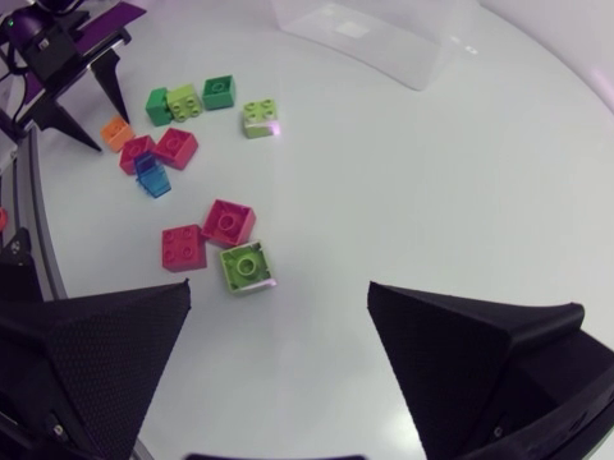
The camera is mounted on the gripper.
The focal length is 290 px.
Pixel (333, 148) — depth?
Roughly 10.3 in

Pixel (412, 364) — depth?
Roughly 2.9 in

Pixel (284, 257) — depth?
Roughly 8.8 in

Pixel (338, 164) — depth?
Roughly 10.0 in

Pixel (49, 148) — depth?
Roughly 11.5 in

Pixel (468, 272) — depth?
Roughly 8.4 in

